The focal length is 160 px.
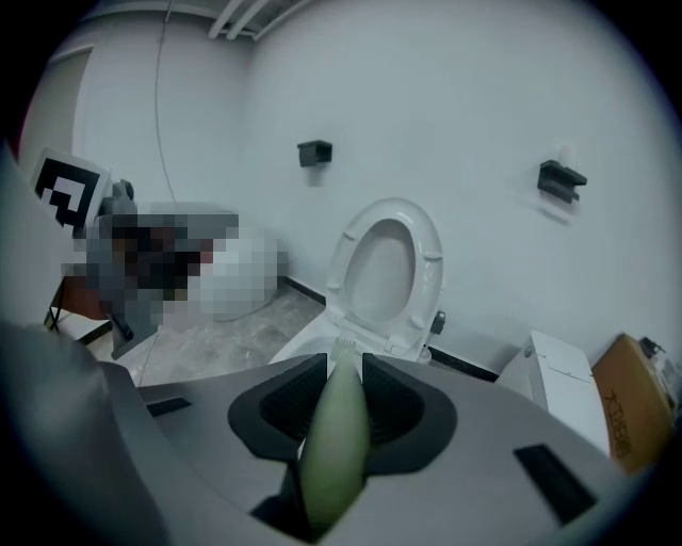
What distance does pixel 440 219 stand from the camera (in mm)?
599

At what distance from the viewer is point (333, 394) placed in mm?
85

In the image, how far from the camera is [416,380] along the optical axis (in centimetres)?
6.5

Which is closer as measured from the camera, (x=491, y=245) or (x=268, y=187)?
(x=491, y=245)

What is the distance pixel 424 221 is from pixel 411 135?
1.558ft

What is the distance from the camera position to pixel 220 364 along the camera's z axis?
27.88 inches

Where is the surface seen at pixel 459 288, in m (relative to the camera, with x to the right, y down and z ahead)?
(0.529, 0.063, 0.646)

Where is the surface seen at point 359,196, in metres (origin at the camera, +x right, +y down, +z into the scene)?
(0.075, -0.397, 0.766)

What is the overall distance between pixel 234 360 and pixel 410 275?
100.7 cm

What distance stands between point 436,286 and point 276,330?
100.6 cm

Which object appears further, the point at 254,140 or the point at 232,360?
the point at 254,140

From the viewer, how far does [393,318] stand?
44.0cm

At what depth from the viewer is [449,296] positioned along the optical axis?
0.687 metres

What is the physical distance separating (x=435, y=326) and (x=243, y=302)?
3.963 feet

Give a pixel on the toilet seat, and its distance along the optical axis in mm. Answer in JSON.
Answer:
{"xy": [385, 269], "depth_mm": 497}

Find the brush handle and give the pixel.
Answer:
(337, 449)

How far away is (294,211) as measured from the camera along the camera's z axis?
1.061 m

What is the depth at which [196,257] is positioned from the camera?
140 mm

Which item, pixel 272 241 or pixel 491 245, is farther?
pixel 272 241
